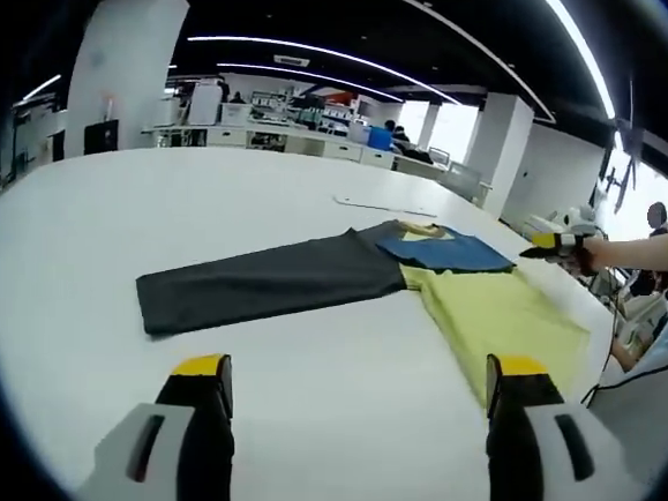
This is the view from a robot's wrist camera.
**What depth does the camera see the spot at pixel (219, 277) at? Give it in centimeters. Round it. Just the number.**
24

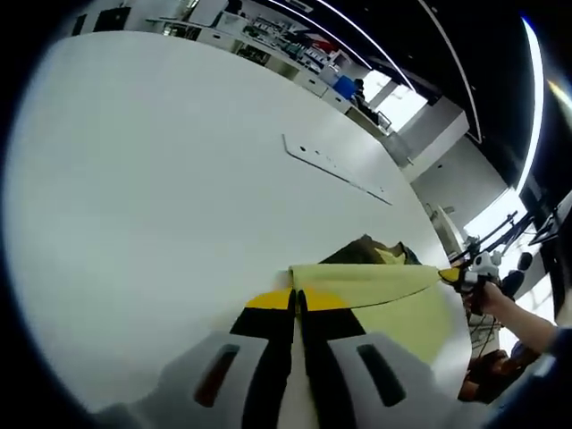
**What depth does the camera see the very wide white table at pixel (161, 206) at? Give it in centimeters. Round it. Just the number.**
11

